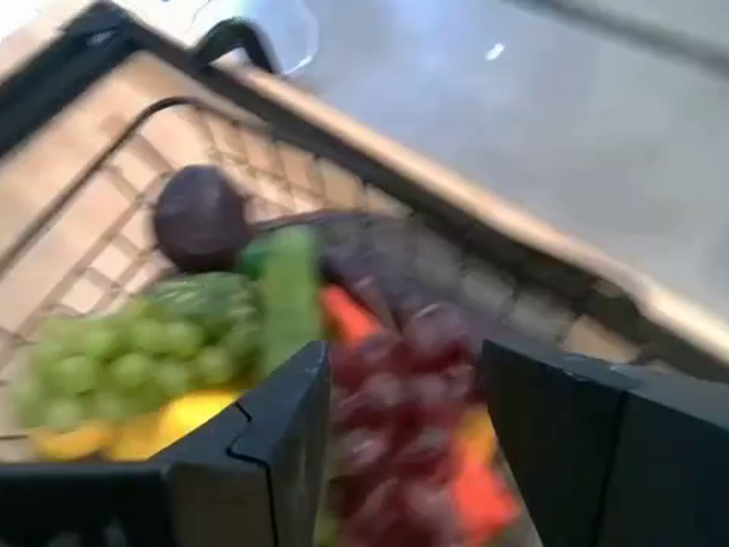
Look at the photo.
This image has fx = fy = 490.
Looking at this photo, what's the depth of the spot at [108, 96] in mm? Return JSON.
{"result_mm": 488}
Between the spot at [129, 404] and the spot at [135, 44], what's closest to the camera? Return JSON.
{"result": "spot at [129, 404]"}
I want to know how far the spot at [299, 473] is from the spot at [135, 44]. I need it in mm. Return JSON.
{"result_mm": 559}
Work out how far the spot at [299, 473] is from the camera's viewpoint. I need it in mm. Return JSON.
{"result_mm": 73}
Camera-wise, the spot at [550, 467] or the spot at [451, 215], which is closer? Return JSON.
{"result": "spot at [550, 467]"}
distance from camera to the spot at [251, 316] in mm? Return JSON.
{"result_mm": 252}
